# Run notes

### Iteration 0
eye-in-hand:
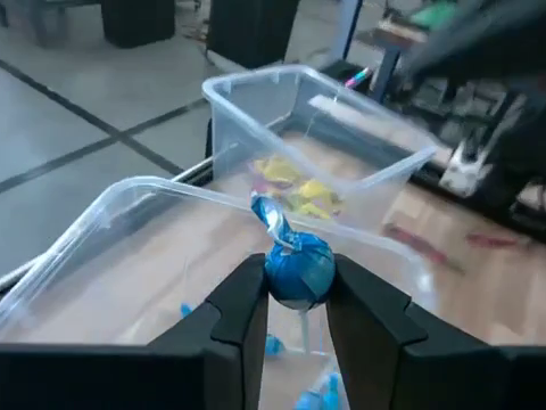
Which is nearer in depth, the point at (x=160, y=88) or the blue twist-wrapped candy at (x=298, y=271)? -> blue twist-wrapped candy at (x=298, y=271)
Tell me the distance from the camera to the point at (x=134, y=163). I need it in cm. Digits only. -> 199.2

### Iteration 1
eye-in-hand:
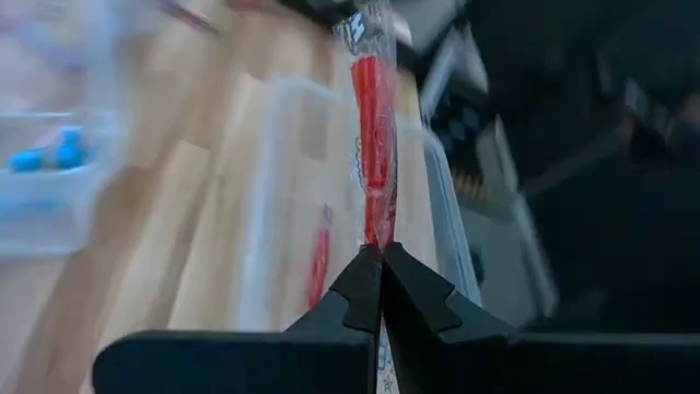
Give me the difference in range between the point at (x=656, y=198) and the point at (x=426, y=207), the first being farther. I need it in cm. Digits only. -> 22.5
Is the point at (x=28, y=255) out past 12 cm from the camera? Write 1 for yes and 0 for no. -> 1
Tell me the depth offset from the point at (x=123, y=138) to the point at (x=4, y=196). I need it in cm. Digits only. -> -7.1
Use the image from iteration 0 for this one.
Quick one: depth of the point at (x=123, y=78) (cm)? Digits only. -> 275.3
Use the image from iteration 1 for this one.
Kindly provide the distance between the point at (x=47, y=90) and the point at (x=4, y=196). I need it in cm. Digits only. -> 11.8
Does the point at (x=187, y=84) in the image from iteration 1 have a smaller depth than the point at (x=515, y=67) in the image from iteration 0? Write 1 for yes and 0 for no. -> 0
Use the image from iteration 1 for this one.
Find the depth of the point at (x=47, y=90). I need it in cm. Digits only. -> 33.7
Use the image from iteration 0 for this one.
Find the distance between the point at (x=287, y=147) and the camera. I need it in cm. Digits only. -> 37.8
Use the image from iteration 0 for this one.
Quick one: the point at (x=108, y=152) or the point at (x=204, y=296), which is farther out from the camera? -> point at (x=108, y=152)
